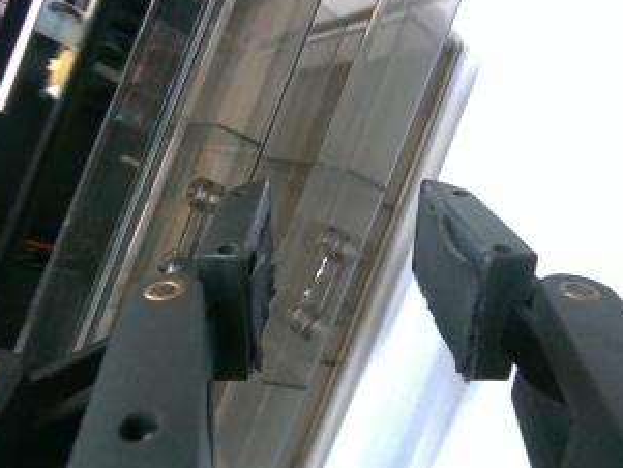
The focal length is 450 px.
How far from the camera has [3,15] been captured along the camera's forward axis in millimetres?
1323

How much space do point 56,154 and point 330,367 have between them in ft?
3.402

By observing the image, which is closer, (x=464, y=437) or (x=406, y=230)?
(x=464, y=437)

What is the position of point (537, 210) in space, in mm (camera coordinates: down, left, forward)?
(-8, -74, 147)

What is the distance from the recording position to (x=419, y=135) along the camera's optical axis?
194 millimetres

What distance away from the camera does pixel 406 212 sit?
0.192m

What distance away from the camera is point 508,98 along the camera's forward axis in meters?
0.169

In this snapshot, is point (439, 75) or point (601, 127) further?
point (439, 75)

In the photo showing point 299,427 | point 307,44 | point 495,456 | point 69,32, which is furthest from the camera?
point 69,32

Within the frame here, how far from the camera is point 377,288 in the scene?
0.192 meters

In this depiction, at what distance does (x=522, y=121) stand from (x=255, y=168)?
9.8 centimetres

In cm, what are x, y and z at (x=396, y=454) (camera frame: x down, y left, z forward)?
(7.9, -3.0, 16.0)

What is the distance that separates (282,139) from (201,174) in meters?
0.031

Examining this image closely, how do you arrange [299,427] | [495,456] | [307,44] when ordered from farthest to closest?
[299,427] > [307,44] > [495,456]

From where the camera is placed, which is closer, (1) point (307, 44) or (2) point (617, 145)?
(2) point (617, 145)

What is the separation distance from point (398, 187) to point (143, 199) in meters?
0.105

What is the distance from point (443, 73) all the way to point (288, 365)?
0.140 m

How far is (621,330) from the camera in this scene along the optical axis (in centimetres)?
6.4

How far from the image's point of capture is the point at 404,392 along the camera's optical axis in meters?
0.165

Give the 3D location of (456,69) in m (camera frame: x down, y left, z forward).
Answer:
(-0.072, -0.063, 0.195)

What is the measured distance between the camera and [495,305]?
0.079 meters

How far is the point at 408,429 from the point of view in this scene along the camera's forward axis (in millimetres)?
159

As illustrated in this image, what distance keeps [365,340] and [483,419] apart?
5.9 centimetres
